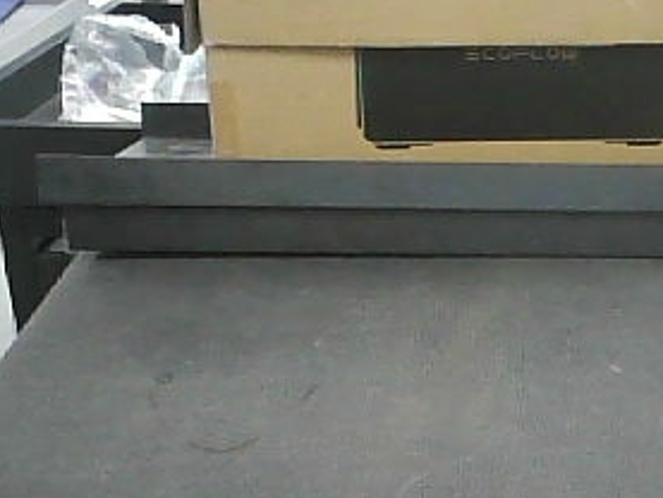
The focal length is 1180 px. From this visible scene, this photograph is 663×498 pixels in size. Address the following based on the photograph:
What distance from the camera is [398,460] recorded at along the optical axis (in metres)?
0.664

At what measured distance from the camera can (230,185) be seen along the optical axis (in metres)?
0.920

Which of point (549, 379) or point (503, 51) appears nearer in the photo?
point (549, 379)

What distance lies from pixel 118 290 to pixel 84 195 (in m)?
0.098

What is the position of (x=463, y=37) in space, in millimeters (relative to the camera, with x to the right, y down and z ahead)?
(98, -157, 879)

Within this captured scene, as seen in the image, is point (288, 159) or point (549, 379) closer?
point (549, 379)

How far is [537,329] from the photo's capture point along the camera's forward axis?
0.802 metres

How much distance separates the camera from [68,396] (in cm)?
75.2

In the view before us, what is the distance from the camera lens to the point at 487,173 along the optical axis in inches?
35.15

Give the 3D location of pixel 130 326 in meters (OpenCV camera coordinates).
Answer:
(-0.141, 0.055, 0.837)

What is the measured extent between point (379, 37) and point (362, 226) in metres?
0.146

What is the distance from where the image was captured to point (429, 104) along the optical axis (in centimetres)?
91.4

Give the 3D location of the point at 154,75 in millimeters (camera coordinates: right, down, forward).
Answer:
(-233, -229, 1589)

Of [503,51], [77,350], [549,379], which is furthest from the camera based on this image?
[503,51]

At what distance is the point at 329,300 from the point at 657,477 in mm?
299

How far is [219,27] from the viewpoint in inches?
34.74

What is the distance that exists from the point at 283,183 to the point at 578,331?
0.260 metres

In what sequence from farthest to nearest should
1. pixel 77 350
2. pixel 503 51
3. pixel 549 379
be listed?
pixel 503 51 → pixel 77 350 → pixel 549 379

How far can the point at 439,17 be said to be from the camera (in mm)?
876

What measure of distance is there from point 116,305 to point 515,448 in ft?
1.109

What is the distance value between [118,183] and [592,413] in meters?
0.430

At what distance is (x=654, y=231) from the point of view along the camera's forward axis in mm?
897

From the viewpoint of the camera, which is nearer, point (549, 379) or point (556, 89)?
point (549, 379)
